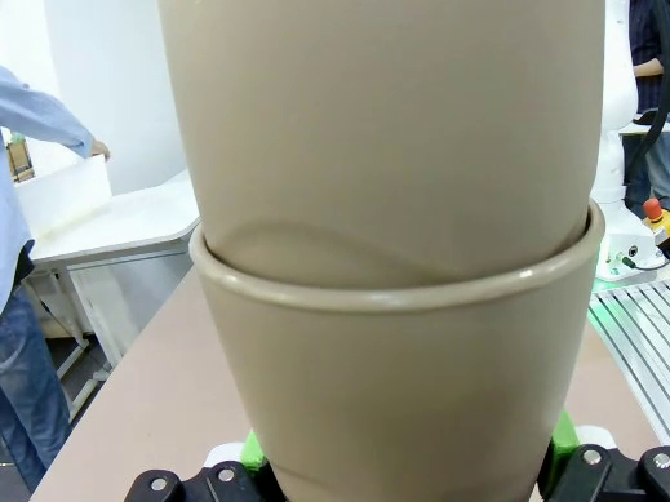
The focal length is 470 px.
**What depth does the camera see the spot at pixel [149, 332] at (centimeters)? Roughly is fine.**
66 cm

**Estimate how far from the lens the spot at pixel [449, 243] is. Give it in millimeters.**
63 mm

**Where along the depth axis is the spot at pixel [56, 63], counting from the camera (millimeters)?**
1627 mm

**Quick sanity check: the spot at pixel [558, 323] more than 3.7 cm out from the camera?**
yes

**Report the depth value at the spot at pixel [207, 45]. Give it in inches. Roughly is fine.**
2 in

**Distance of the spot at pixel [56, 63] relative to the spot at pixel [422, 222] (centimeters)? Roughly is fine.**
212 cm

